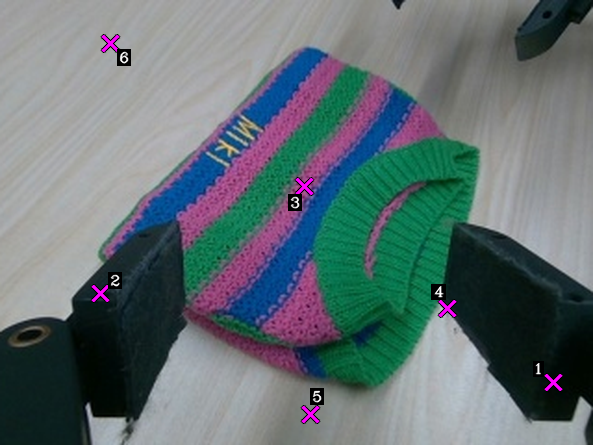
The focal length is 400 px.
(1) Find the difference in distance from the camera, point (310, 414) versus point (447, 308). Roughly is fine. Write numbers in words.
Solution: five centimetres
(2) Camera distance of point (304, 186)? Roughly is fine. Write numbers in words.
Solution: twenty centimetres
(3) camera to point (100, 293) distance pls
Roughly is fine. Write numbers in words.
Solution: seven centimetres
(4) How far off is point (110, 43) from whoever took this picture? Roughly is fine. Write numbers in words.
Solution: twenty-nine centimetres
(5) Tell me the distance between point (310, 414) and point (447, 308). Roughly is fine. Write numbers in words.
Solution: eight centimetres
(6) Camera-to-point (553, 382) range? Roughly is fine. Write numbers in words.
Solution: seven centimetres
